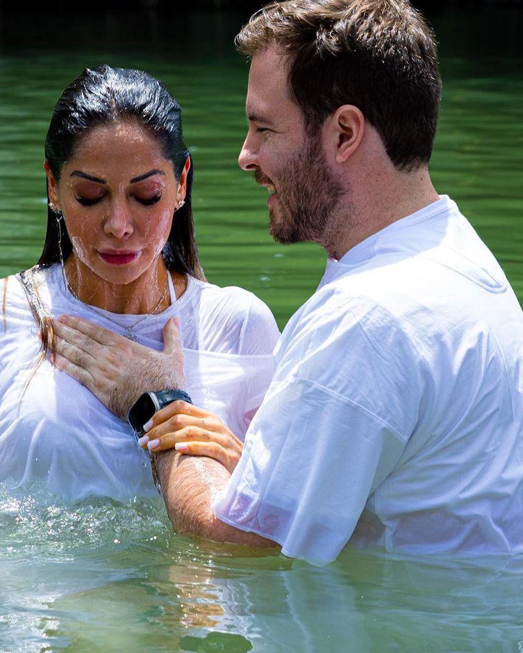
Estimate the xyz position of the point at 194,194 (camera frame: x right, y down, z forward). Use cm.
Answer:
(-42, -84, 878)

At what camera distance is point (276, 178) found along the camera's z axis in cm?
327

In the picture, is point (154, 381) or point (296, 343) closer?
point (296, 343)

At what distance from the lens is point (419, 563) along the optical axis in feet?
10.5

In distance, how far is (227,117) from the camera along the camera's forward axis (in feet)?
40.0

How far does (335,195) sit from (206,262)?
12.9ft

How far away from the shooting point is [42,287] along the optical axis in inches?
156

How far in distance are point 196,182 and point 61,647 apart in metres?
6.44

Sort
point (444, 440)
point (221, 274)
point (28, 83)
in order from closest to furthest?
point (444, 440) → point (221, 274) → point (28, 83)

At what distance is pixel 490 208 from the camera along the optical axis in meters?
8.53

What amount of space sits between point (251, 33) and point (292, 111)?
8.5 inches

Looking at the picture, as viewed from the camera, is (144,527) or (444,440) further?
(144,527)

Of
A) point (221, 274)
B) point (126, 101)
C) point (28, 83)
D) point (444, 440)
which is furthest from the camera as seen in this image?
point (28, 83)

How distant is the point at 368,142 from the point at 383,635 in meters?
1.11

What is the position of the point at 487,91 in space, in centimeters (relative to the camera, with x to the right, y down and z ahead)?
(231, -241, 1422)

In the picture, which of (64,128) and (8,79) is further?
(8,79)

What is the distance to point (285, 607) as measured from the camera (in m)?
3.25

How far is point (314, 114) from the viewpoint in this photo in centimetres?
314

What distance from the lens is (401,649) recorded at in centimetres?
303

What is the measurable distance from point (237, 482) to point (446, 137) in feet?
28.2

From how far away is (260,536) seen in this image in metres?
3.02

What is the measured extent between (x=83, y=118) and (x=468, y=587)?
5.16 feet

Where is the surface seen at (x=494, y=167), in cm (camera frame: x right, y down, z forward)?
(167, -114, 994)
